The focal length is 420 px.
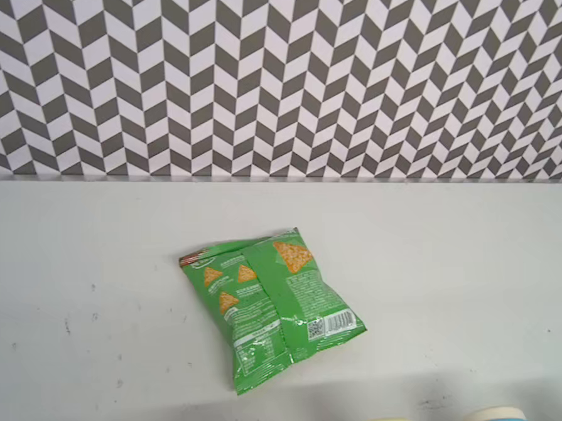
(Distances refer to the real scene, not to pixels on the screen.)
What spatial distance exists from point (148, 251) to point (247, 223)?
11.3cm

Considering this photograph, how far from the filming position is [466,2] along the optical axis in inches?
18.05

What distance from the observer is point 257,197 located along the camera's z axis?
1.682 feet

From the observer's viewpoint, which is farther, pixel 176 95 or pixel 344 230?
pixel 344 230

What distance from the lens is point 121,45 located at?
420 mm

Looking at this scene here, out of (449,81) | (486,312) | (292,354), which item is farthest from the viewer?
(449,81)

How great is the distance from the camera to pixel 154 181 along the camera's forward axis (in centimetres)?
52.0

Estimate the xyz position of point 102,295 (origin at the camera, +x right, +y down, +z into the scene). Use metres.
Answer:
(-0.170, 0.079, 0.397)

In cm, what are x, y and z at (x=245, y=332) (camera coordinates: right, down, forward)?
(-2.9, 9.8, 34.9)

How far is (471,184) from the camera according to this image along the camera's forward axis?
25.00 inches

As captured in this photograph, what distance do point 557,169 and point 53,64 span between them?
0.685 meters

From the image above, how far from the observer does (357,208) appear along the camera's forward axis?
0.545 meters

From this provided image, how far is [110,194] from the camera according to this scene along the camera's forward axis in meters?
0.467

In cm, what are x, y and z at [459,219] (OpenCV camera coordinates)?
(23.9, 1.3, 56.7)

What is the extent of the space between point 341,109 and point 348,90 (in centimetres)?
2.3

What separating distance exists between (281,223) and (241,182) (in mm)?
71

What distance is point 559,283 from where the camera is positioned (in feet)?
1.685

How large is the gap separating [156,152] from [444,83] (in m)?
0.352

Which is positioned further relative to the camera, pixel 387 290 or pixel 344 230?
pixel 344 230

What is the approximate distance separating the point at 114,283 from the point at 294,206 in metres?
0.226

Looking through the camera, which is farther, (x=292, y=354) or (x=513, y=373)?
(x=513, y=373)

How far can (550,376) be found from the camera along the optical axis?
0.417m

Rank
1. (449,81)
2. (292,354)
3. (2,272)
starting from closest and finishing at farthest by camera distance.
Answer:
(292,354) → (2,272) → (449,81)
